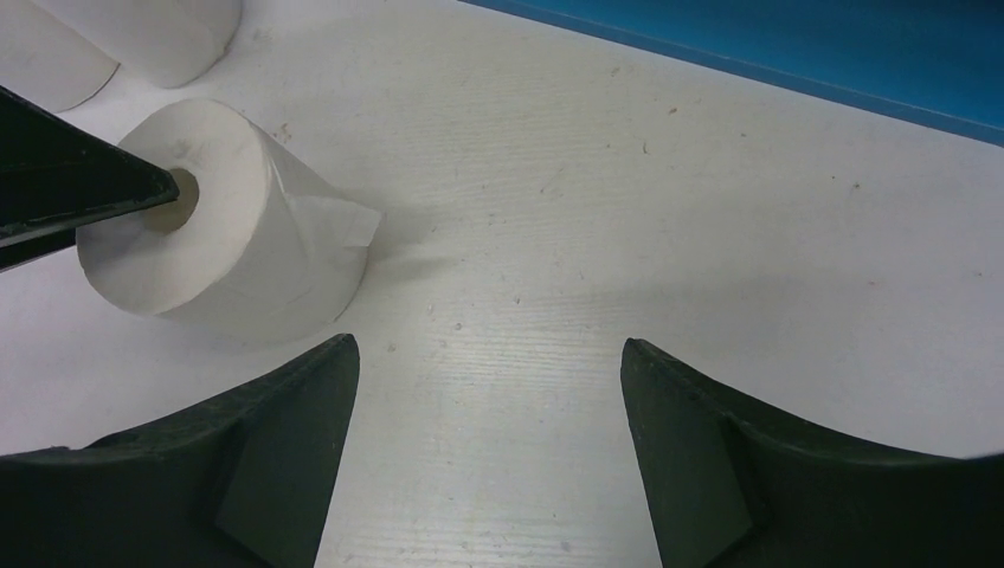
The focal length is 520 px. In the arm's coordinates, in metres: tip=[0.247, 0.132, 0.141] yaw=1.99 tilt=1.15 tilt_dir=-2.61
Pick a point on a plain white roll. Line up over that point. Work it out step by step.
Plain white roll: pixel (165, 36)
Going straight down, the gripper lands at: (555, 382)
Error right in the image ≈ -0.272 m
Error up in the image ≈ 0.248 m
Image right, in the arm's axes = (cos(yaw), sin(yaw)) = (cos(1.99), sin(1.99)) = (-0.407, 0.913)
Image up, in the arm's axes = (-sin(yaw), cos(yaw)) = (-0.913, -0.407)
Move = error right * image right + error up * image up = -0.272 * (-0.407, 0.913) + 0.248 * (-0.913, -0.407) = (-0.116, -0.349) m
Goal = tip + move = (0.247, 0.132) + (-0.116, -0.349) = (0.131, -0.217) m
Distance to move = sqrt((-0.116)^2 + (-0.349)^2) = 0.368 m
Already lined up (within 0.02 m)? 0.368 >= 0.02, so no
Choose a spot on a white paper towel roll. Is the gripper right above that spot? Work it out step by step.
White paper towel roll: pixel (249, 272)
Going straight down, the gripper lands at: (555, 382)
Error right in the image ≈ -0.130 m
Error up in the image ≈ 0.046 m
Image right, in the arm's axes = (cos(yaw), sin(yaw)) = (cos(1.99), sin(1.99)) = (-0.407, 0.913)
Image up, in the arm's axes = (-sin(yaw), cos(yaw)) = (-0.913, -0.407)
Move = error right * image right + error up * image up = -0.130 * (-0.407, 0.913) + 0.046 * (-0.913, -0.407) = (0.011, -0.137) m
Goal = tip + move = (0.247, 0.132) + (0.011, -0.137) = (0.258, -0.005) m
Distance to move = sqrt(0.011^2 + (-0.137)^2) = 0.137 m
Lined up (within 0.02 m)? 0.137 >= 0.02, so no
